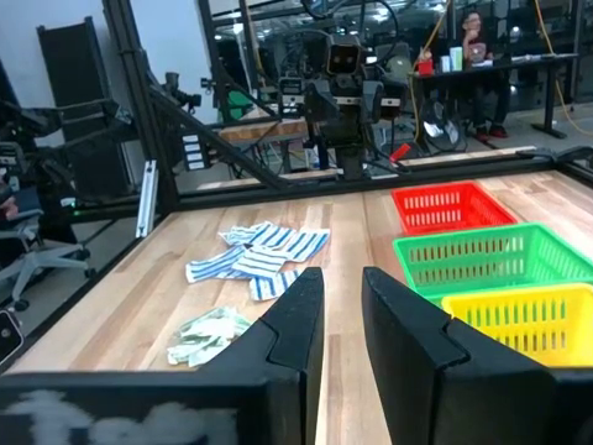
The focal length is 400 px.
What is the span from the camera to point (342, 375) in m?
0.329

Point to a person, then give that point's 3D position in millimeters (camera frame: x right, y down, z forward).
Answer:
[472,30], at (1678, -1829, 3706)

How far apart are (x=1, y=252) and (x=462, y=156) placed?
9.436 feet

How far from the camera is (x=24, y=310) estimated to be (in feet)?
7.364

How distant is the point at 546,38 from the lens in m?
3.995

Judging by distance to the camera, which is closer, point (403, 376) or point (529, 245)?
point (403, 376)

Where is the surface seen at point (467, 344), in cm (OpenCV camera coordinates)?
(2.8, 2.0, 6.3)

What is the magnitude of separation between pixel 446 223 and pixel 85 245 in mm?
2839

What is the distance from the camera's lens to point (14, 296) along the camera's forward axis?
235.0 centimetres

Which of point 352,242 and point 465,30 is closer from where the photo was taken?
point 352,242

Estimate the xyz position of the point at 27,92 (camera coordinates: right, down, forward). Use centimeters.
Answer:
(-204.1, -99.3, 310.4)

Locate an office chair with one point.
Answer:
[37, 267]

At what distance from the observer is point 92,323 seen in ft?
1.518

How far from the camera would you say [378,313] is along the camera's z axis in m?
0.088

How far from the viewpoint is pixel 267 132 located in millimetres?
1783

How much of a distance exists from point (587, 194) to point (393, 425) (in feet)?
2.154

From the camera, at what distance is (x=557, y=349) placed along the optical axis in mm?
302

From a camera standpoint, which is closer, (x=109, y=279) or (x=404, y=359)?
(x=404, y=359)

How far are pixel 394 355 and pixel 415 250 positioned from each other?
1.138 feet
